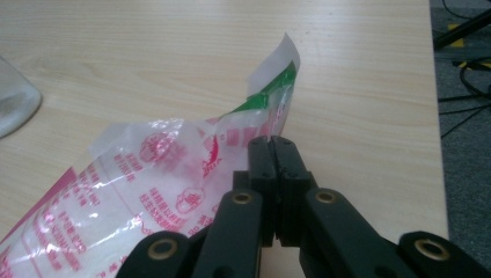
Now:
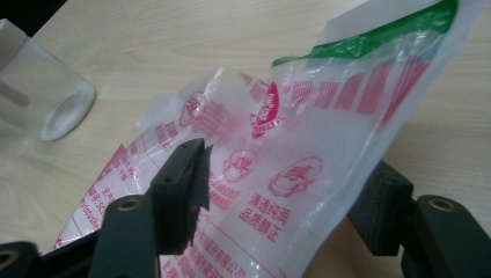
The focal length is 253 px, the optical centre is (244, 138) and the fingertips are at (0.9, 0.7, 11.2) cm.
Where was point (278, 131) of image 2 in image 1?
[218, 171]
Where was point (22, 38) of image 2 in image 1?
out of view
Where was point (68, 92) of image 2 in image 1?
[7, 92]
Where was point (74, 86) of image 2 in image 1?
[16, 87]
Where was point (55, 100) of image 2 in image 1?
out of view
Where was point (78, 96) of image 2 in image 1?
[19, 99]
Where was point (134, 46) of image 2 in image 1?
[93, 59]
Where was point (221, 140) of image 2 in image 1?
[177, 178]
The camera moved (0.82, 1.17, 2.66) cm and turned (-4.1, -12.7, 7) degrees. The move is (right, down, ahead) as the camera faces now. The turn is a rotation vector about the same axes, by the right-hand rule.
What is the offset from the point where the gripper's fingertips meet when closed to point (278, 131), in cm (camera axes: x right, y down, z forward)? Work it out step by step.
Match in image 1: (218, 171)
Lens distortion: small
With the camera's turn undone = (218, 171) rotated by (4.1, 12.7, -7) degrees = (277, 152)
Parallax in y = 152 - 131 = 21 px
Pixels from centre = 152 - 138 = 14 px
Depth = (focal length * move down - pixels from centre * move ahead) / parallax = (253 * 1.17 - 14 * 2.66) / 21 = (296.01 - 37.24) / 21 = 258.77 / 21 = 12.3 cm
Right of the camera = (x - centre x) * depth / focal length = (278 - 244) * 12.3 / 253 = 1.7 cm
Down from the camera = (y - centre y) * depth / focal length = (131 - 138) * 12.3 / 253 = -0.3 cm
From the fingertips = (right, down, depth) - fingertips = (1.7, -0.3, 12.3) - (0.9, 0.7, 11.2) = (0.8, -1.0, 1.1) cm
Between the fingers? maybe
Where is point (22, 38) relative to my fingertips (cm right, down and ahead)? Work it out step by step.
Match in image 1: out of view, so can't triangulate
Estimated depth: about 22.3 cm
Right of the camera: about -19.8 cm
Down from the camera: about -8.9 cm
From the fingertips = (right, down, depth) - fingertips = (-19.8, -8.9, 22.3) - (0.9, 0.7, 11.2) = (-20.7, -9.6, 11.1) cm
Between the fingers? no
